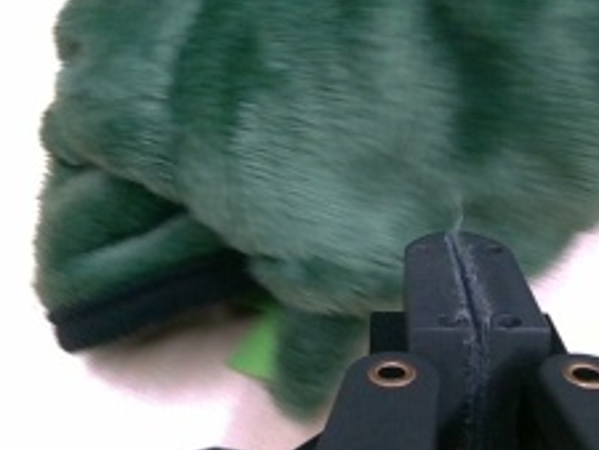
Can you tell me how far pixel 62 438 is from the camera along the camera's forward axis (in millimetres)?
135

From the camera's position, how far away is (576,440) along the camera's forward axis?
0.183 feet

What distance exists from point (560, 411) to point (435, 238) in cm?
4.8

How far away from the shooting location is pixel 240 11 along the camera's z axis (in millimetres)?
133

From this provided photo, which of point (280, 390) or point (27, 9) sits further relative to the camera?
point (27, 9)

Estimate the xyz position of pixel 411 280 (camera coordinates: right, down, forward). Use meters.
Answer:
(0.018, 0.009, 0.089)

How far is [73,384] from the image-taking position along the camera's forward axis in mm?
140

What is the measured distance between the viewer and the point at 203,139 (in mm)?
130

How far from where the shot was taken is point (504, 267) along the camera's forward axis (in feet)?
0.294

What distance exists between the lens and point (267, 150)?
129 millimetres

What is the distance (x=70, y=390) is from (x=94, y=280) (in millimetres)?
36

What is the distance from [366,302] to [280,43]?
61 millimetres

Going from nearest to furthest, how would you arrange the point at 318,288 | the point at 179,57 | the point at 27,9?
the point at 318,288
the point at 179,57
the point at 27,9

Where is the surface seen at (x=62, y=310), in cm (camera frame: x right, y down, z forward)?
(-4.9, 1.8, 13.1)

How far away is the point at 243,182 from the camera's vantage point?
0.418 feet

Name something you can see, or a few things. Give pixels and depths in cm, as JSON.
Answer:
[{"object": "cloth", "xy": [398, 113], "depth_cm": 12.9}]

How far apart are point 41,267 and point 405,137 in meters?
0.082

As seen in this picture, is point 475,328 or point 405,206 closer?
point 475,328
